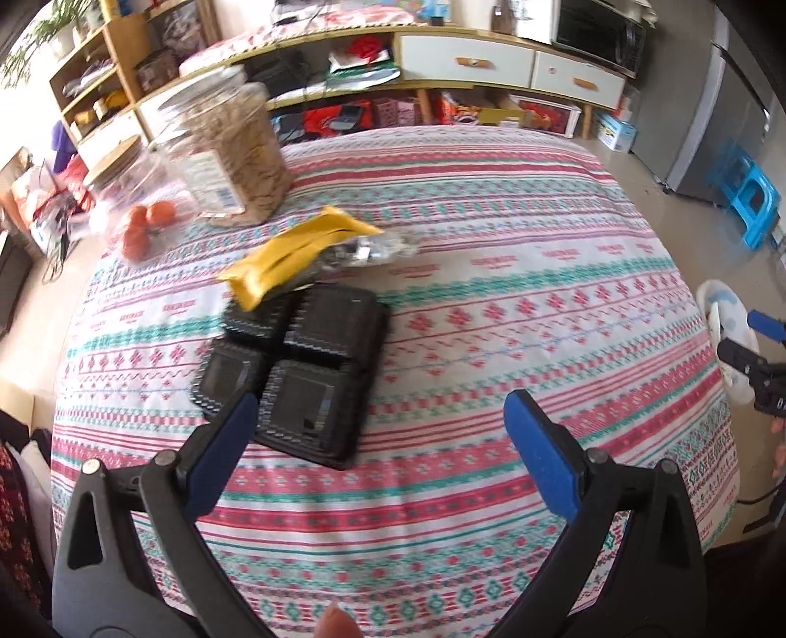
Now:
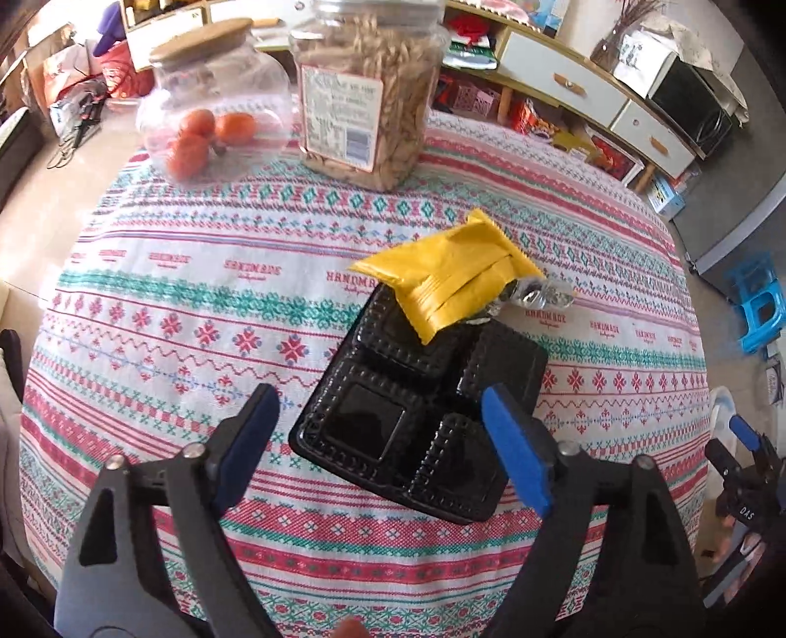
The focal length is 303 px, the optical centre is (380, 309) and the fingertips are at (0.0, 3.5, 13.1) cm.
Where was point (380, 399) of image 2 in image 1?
[232, 360]
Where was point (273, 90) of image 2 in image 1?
[173, 178]
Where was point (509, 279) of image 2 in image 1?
[323, 247]
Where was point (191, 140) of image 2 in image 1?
[132, 231]
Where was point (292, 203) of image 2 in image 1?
[201, 254]
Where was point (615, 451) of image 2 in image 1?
[540, 379]
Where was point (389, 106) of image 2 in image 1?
[227, 163]
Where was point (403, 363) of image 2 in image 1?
[250, 332]
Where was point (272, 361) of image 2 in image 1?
[192, 362]
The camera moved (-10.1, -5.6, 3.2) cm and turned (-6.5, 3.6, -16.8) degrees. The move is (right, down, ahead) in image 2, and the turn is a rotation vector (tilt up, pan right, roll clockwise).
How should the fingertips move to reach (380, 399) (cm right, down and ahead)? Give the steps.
In image 1: (232, 360)
Lens distortion: too large to triangulate
Estimated depth ≈ 12.7 cm
Right of the camera = (x − centre x) × depth / focal length = (380 − 380) × 12.7 / 303 = 0.0 cm
Down from the camera = (y − centre y) × depth / focal length = (399 − 309) × 12.7 / 303 = 3.8 cm
From the fingertips = (right, down, depth) − fingertips = (0.0, 3.8, 12.7) − (0.0, 3.5, 13.1) = (0.0, 0.3, -0.4) cm
Between the fingers? yes
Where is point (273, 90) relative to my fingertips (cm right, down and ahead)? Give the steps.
In image 1: (173, 178)
Lens distortion: too large to triangulate
Estimated depth ≈ 17.7 cm
Right of the camera ≈ -8.2 cm
Down from the camera ≈ -16.8 cm
From the fingertips = (right, down, depth) − fingertips = (-8.2, -16.8, 17.7) − (0.0, 3.5, 13.1) = (-8.2, -20.3, 4.6) cm
Between the fingers? no
